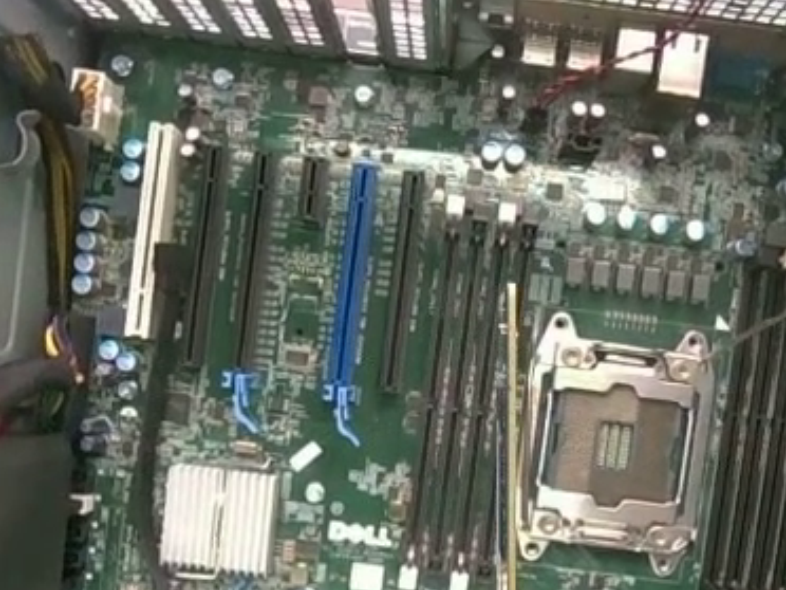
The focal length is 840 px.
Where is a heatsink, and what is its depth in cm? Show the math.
Location: (218, 506)
Endpoints: (164, 518), (273, 527)
Size in the image = √((273 − 164)² + (527 − 518)²) = 109 px
True size ≈ 4.5 cm
Distance from the camera = focal length × true size / size in the image = 840 × 4.5 / 109 = 34.7 cm
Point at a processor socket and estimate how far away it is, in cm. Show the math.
Location: (618, 415)
Endpoints: (603, 546), (626, 344)
Size in the image = √((626 − 603)² + (546 − 344)²) = 203 px
True size ≈ 8.4 cm
Distance from the camera = focal length × true size / size in the image = 840 × 8.4 / 203 = 34.8 cm
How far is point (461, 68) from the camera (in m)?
0.342
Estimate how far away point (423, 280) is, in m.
0.344
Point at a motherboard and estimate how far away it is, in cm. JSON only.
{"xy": [364, 214], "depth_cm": 33.7}
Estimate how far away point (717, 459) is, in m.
0.348
